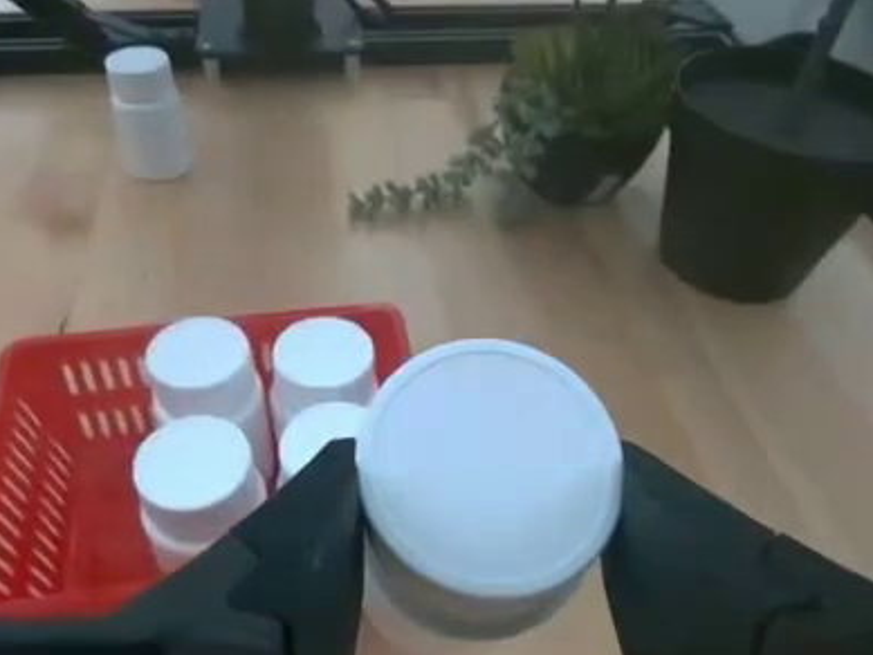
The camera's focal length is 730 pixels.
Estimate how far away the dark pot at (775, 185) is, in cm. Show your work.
True size: about 9.8 cm
Opposite edges: (671, 130), (859, 215)
Size in the image = sqrt((859 - 671)^2 + (215 - 130)^2) = 206 px
Depth = focal length * true size / size in the image = 730 * 9.8 / 206 = 34.7 cm
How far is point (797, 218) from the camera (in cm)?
34.8
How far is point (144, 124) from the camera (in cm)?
43.0
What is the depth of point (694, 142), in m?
0.352
